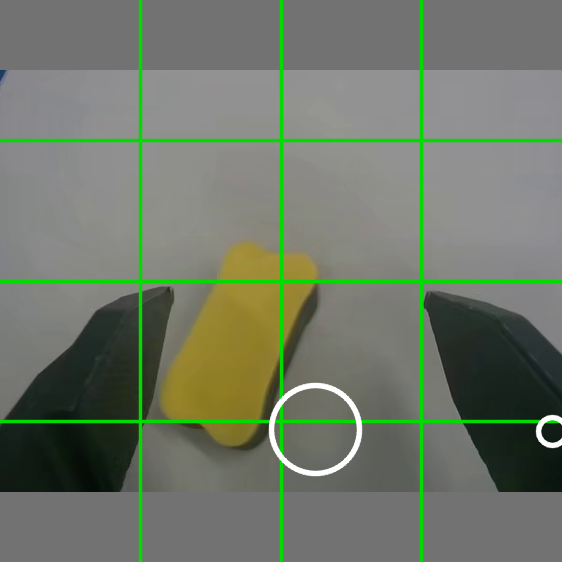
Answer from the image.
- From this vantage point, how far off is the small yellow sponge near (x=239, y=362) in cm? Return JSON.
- {"estimate_cm": 11.5}
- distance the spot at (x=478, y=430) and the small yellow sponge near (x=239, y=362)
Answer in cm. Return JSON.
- {"estimate_cm": 6.7}
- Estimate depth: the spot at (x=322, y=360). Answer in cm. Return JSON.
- {"estimate_cm": 11.8}
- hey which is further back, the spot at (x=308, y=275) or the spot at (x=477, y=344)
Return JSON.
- {"estimate": "spot at (x=308, y=275)"}
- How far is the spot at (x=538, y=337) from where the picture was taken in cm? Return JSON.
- {"estimate_cm": 6.7}
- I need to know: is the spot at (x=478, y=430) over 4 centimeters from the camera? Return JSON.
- {"estimate": true}
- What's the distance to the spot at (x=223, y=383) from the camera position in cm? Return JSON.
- {"estimate_cm": 11.3}
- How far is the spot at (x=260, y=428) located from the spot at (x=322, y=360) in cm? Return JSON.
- {"estimate_cm": 2.8}
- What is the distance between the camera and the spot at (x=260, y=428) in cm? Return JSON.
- {"estimate_cm": 10.8}
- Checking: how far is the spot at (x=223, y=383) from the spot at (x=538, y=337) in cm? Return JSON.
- {"estimate_cm": 8.2}
